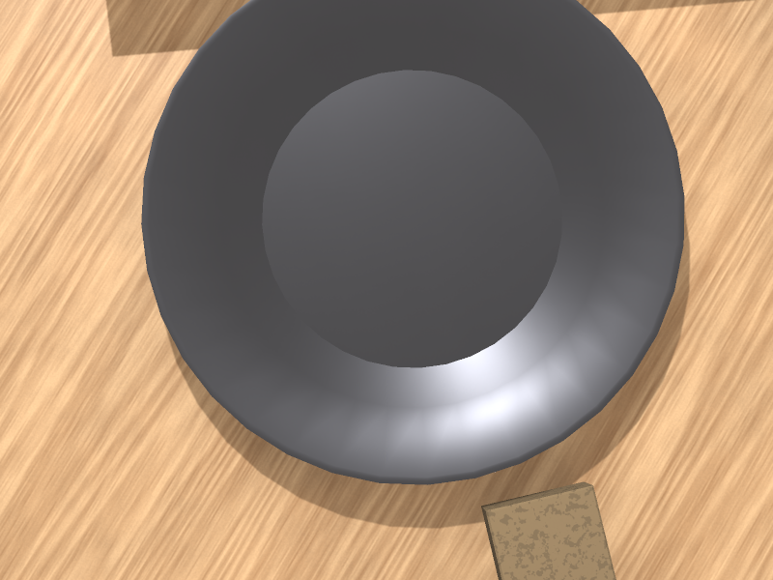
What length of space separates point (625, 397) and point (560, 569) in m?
0.08

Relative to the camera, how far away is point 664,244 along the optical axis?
53.3 centimetres

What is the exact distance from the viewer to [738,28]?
562 mm

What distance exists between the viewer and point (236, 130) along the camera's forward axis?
1.795ft

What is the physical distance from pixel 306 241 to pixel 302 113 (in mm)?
54

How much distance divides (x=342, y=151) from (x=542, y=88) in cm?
8.8

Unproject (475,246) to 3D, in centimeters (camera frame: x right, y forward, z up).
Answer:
(3.8, 55.0, 1.8)

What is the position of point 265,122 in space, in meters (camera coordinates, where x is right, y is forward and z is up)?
(-0.051, 0.551, 0.071)

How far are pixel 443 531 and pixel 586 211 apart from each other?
14.6 centimetres

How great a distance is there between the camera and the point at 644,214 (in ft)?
1.76

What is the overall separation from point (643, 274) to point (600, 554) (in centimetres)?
11.4

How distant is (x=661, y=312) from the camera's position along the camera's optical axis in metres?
0.53

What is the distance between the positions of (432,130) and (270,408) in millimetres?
136

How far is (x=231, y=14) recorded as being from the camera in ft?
1.77

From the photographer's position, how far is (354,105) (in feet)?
1.82

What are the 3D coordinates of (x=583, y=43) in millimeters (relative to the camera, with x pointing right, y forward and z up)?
(81, 541, 102)

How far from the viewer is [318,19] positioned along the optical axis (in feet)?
1.79

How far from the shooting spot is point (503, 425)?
1.741 ft
